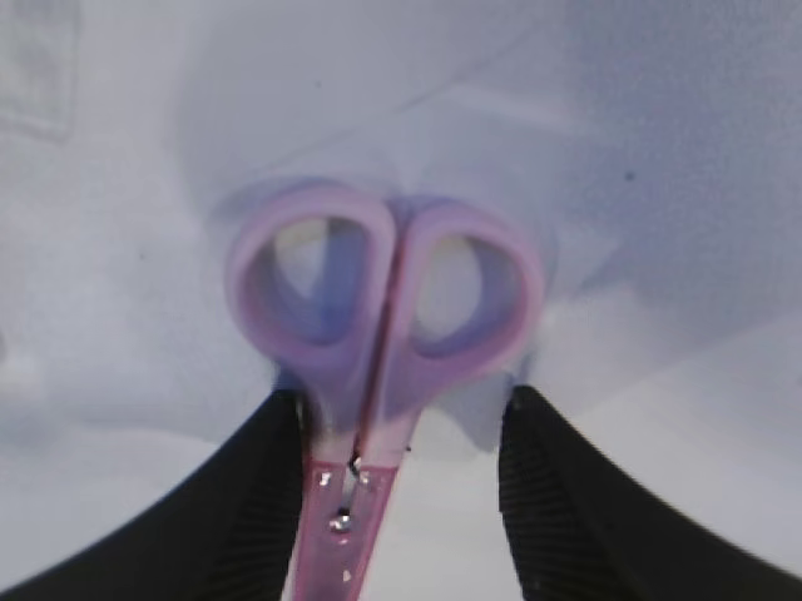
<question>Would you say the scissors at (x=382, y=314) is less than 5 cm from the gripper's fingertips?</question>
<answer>Yes</answer>
